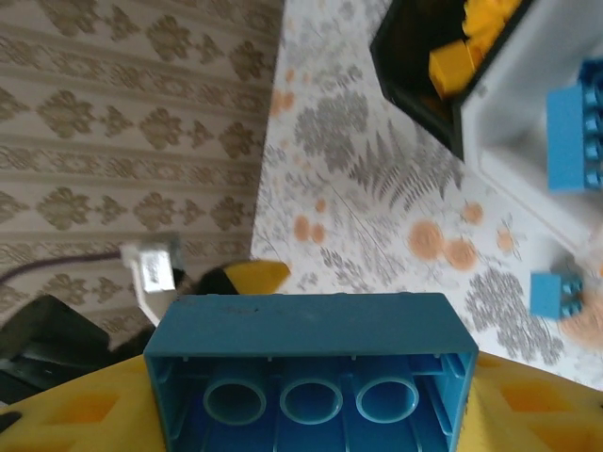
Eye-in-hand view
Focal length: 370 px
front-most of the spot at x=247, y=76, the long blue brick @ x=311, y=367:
The long blue brick @ x=311, y=367
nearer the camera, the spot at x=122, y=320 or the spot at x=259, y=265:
The spot at x=259, y=265
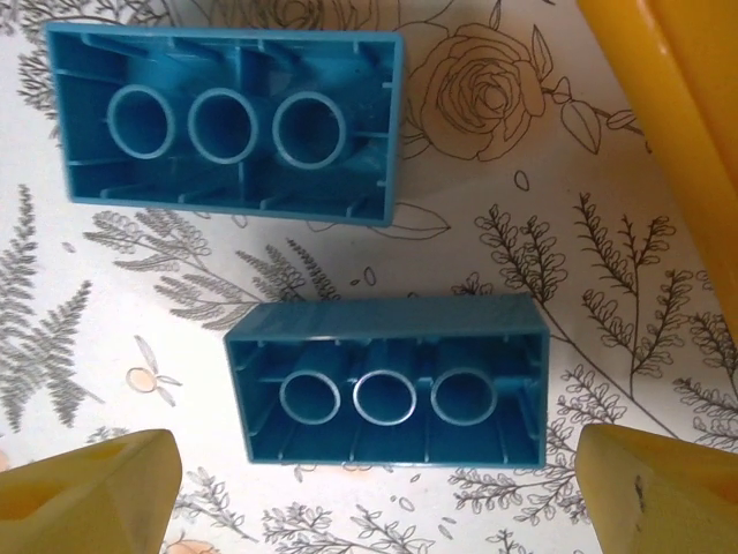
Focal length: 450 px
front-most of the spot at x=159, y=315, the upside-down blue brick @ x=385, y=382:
The upside-down blue brick @ x=385, y=382
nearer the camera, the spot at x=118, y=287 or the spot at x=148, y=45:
The spot at x=148, y=45
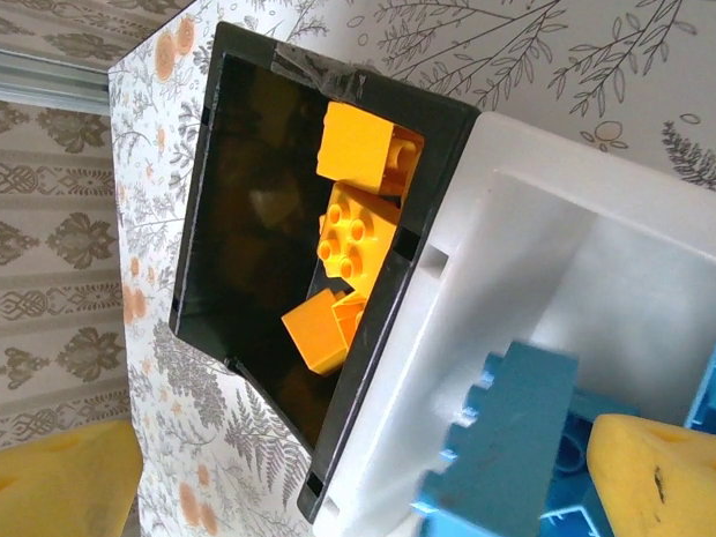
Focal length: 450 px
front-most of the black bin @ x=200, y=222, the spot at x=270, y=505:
The black bin @ x=200, y=222
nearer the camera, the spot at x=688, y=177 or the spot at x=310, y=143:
The spot at x=688, y=177
